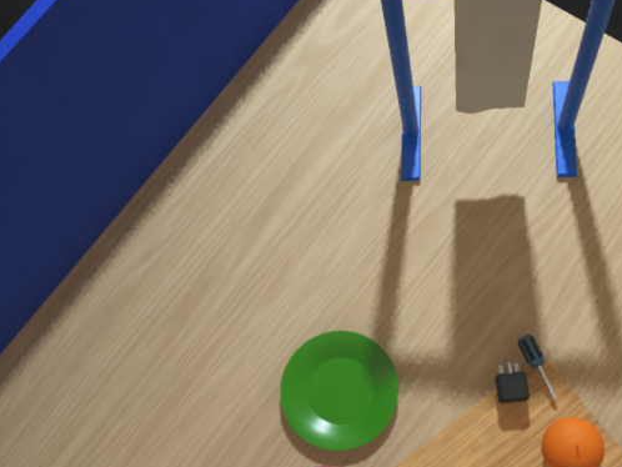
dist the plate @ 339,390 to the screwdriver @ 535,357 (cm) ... 28.7
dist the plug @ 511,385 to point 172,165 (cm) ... 65.0
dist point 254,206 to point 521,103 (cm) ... 44.4
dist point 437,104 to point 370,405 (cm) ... 49.2
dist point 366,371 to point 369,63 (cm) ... 51.4
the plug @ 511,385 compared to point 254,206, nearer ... plug @ 511,385
